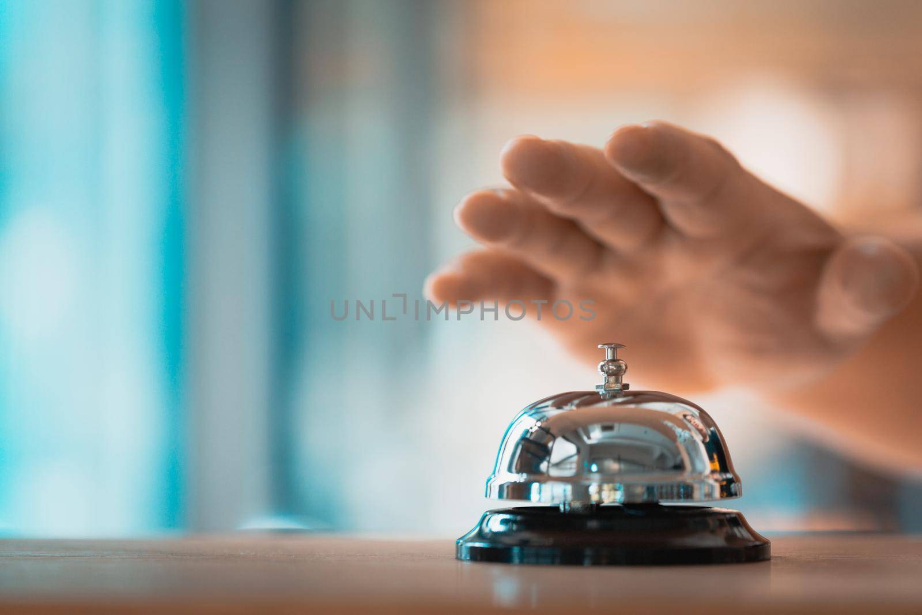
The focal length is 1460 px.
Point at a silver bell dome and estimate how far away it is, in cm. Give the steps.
Location: (612, 449)
Endpoints: (500, 449), (728, 453)
Span in the image = √((728 − 500)² + (453 − 449)²) = 228 px
True span ≈ 6.4 cm
Depth = focal length × true span / span in the image = 1460 × 6.4 / 228 = 41.0 cm
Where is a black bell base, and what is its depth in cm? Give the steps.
Location: (613, 538)
Endpoints: (456, 543), (763, 538)
Span in the image = √((763 − 456)² + (543 − 538)²) = 307 px
True span ≈ 8.3 cm
Depth = focal length × true span / span in the image = 1460 × 8.3 / 307 = 39.5 cm
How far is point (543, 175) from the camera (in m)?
0.476
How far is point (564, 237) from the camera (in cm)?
56.7
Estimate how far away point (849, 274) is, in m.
0.569
